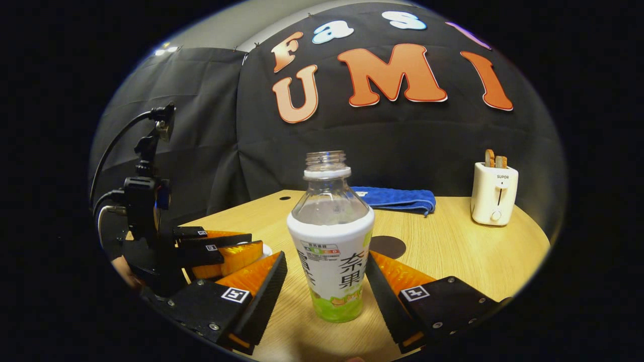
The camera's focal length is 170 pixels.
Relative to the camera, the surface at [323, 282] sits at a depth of 10.8 cm.
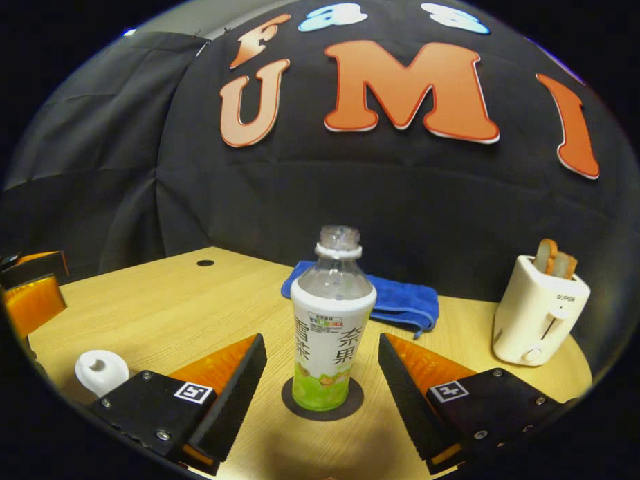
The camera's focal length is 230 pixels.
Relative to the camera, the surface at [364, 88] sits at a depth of 37.6 cm.
